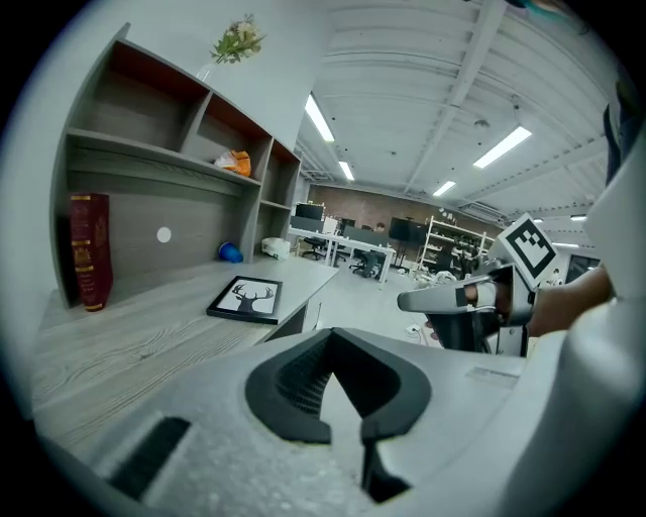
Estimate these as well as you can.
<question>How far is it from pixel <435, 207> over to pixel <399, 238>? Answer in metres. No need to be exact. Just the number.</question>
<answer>1.8</answer>
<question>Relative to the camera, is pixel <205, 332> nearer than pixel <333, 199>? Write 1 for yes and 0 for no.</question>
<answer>1</answer>
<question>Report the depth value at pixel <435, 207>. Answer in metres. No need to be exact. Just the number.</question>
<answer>4.7</answer>
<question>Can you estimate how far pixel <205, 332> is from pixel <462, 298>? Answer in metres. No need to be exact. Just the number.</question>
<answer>0.4</answer>
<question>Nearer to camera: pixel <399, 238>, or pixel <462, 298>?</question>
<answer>pixel <462, 298></answer>
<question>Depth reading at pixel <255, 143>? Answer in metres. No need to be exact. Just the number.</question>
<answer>0.5</answer>
